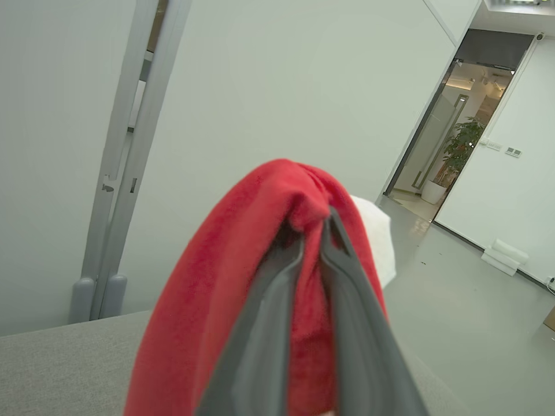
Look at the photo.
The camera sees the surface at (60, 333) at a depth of 16.0 inches.
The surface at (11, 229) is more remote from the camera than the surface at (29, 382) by 8.8 inches.
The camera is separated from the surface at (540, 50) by 103.0 inches.
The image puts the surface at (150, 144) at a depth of 24.5 inches.
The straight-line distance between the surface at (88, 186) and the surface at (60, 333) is 11.9 inches.
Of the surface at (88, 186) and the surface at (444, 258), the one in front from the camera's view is the surface at (88, 186).
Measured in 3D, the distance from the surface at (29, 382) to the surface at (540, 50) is 169.0 inches.
